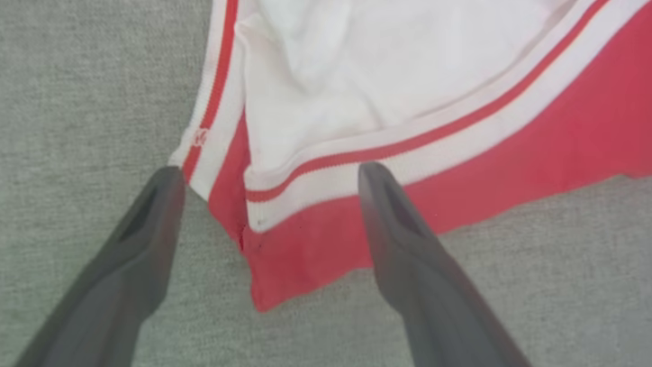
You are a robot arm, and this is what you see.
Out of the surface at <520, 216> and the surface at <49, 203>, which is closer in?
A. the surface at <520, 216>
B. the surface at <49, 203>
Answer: B. the surface at <49, 203>
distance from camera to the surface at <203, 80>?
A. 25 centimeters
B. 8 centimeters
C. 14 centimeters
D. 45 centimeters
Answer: C. 14 centimeters
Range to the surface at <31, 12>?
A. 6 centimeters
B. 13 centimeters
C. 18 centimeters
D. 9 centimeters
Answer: B. 13 centimeters
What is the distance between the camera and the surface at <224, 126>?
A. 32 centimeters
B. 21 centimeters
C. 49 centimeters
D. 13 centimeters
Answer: D. 13 centimeters
